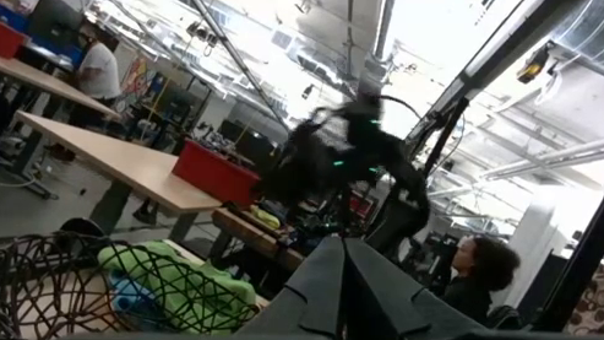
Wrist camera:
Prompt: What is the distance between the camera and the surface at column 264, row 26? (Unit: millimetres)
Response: 5792 mm

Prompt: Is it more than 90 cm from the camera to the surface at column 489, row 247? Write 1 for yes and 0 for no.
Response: 1

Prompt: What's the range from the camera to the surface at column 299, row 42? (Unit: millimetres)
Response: 5747 mm

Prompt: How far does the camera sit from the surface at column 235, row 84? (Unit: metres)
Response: 5.802 m

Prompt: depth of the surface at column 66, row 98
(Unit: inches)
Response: 124.9 in

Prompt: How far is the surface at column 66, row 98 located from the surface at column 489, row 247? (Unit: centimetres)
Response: 320.4 cm

